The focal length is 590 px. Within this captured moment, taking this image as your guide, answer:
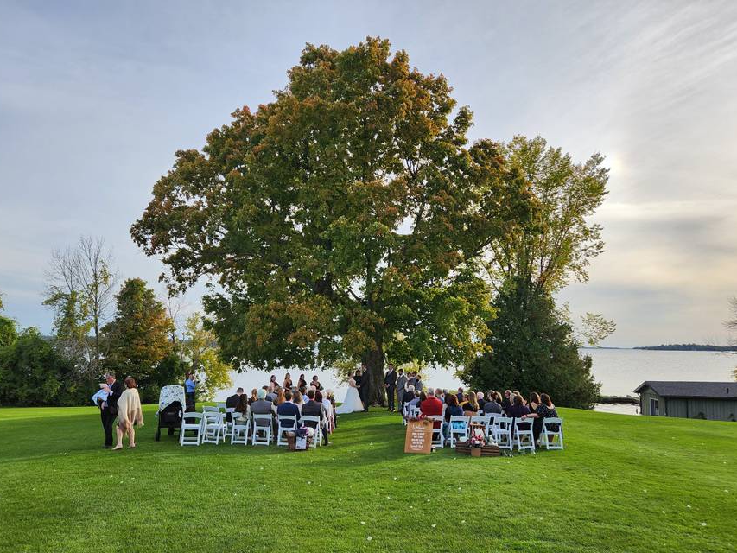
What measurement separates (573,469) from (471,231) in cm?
1544

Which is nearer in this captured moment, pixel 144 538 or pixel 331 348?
pixel 144 538

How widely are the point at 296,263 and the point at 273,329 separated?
2.97 meters

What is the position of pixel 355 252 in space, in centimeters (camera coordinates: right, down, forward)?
(-52, -96, 2371)

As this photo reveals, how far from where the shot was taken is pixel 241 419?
53.5 feet

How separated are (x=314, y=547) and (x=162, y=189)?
82.8 ft

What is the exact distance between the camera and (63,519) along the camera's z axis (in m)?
8.86

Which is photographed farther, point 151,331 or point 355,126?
point 151,331

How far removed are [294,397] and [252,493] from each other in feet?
16.9

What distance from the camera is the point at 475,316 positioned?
27399 mm

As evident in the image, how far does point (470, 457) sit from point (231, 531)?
7117 mm

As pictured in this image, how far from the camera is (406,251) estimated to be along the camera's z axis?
24.9 meters

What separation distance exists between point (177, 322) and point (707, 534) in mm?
46525

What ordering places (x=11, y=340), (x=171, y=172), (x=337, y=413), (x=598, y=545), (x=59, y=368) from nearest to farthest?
(x=598, y=545), (x=337, y=413), (x=171, y=172), (x=59, y=368), (x=11, y=340)

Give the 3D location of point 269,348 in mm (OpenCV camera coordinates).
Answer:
(-4365, 3170, 25832)

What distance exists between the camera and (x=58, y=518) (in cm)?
889

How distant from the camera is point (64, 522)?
8.75 metres

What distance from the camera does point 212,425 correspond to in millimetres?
15297

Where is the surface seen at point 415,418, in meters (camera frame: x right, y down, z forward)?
(1.16, 3.53, 14.54)

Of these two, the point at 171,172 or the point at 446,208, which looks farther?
the point at 171,172

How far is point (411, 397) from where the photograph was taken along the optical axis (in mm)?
20578

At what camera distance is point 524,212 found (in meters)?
27.2

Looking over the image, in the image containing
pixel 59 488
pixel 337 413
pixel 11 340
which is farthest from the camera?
pixel 11 340
